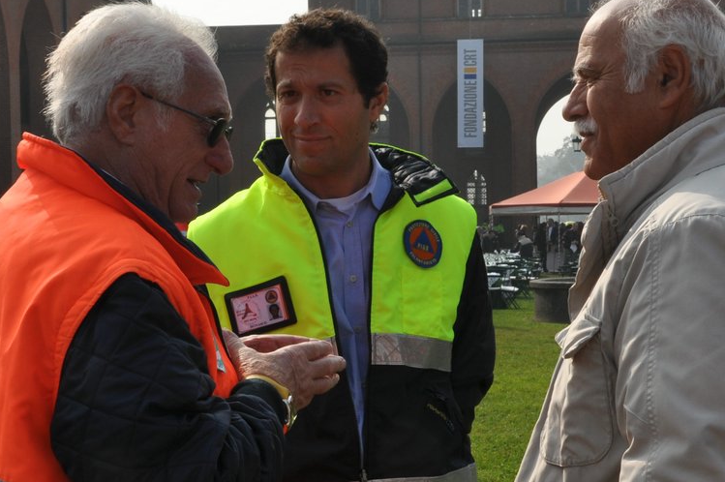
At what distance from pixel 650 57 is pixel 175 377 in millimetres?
966

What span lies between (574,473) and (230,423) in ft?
1.81

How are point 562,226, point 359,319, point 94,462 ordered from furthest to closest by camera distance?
point 562,226
point 359,319
point 94,462

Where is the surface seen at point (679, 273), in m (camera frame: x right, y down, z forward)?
(0.47, 0.05, 1.82)

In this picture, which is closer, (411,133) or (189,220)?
(189,220)

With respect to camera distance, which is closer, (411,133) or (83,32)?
(83,32)

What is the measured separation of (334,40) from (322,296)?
0.62m

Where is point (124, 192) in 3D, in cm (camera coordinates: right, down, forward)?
(-39, -8, 199)

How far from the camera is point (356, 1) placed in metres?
46.2

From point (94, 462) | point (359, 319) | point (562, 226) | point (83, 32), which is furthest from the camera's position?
point (562, 226)

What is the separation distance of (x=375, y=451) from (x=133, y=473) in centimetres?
107

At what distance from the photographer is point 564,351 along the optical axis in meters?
1.97

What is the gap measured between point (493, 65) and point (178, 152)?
1700 inches

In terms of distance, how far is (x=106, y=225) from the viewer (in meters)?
1.89

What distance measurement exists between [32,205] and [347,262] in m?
1.08

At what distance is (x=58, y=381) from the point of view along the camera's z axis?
1.79m

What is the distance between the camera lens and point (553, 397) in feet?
6.75

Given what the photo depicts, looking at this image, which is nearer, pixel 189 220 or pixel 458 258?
pixel 189 220

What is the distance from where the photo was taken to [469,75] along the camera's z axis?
40178 millimetres

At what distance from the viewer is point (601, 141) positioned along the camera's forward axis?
219 cm

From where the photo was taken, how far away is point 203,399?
72.2 inches

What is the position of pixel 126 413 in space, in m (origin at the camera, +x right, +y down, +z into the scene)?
(-0.34, 0.25, 1.75)

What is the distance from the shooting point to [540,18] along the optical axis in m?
44.7
